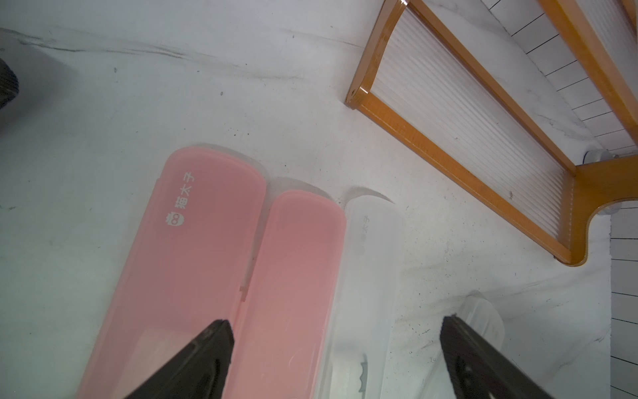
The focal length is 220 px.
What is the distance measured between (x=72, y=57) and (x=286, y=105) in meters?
0.153

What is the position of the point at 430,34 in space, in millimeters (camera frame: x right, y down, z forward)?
(145, -221, 318)

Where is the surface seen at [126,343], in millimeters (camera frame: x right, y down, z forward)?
(-131, 87, 144)

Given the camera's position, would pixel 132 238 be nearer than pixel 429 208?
Yes

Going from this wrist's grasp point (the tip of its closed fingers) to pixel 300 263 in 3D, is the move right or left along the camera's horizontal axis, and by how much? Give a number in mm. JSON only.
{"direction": "left", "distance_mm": 25}

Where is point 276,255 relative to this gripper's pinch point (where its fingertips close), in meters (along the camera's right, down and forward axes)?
(-0.045, -0.005, 0.098)

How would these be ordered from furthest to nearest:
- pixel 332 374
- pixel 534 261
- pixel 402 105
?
pixel 534 261
pixel 402 105
pixel 332 374

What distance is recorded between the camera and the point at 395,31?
0.288m

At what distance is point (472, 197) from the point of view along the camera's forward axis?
0.330 metres

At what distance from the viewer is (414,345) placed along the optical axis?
10.34 inches

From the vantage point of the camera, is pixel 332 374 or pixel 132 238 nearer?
pixel 132 238

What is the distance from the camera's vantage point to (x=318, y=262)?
0.207 m

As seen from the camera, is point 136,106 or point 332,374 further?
point 332,374

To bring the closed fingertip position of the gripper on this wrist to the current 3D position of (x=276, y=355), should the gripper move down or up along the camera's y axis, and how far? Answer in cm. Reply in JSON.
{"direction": "down", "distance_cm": 7.0}

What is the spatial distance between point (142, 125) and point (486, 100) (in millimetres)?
451

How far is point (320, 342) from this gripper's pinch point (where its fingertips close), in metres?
0.131

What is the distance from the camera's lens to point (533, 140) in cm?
41.3

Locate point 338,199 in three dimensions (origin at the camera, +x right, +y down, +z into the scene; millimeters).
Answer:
(11, 0, 235)

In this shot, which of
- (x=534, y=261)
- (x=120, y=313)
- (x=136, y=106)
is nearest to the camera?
(x=120, y=313)

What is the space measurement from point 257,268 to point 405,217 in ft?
0.579

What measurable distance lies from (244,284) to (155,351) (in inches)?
2.60

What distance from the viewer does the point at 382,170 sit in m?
0.264

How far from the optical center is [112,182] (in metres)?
0.160

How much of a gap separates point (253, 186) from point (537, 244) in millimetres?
492

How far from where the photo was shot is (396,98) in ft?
0.897

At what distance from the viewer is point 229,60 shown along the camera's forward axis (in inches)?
7.94

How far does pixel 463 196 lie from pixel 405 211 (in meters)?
0.111
